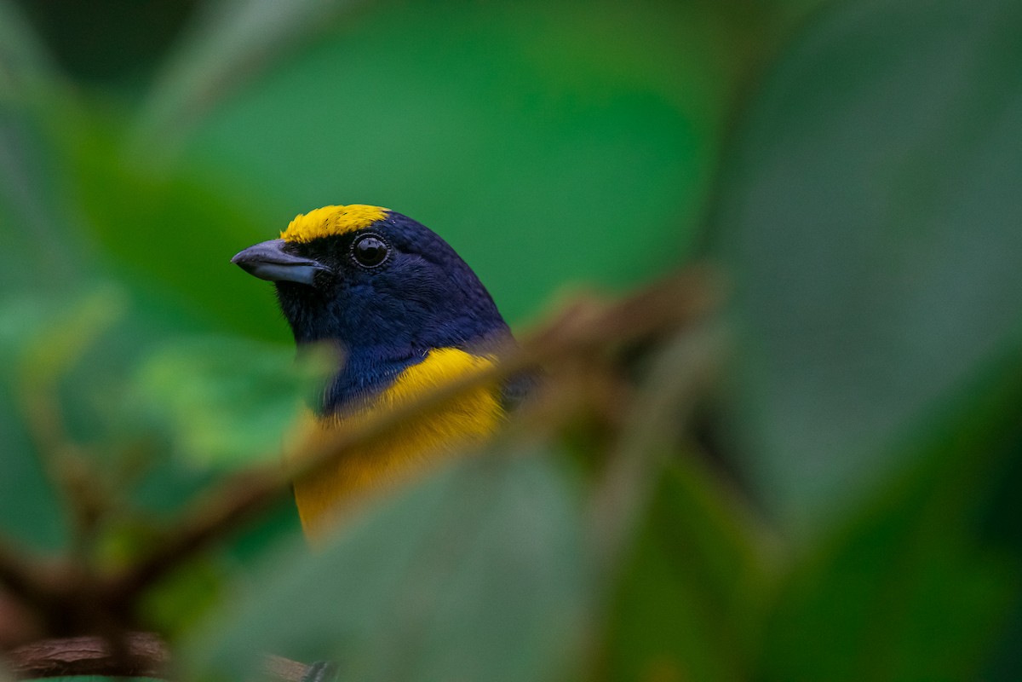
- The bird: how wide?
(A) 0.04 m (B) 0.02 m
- (A) 0.04 m
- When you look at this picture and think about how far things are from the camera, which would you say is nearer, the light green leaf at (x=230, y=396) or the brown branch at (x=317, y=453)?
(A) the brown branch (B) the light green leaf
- (A) the brown branch
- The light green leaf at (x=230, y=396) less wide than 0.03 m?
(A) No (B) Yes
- (B) Yes
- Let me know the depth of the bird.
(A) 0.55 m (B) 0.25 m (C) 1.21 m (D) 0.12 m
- (B) 0.25 m
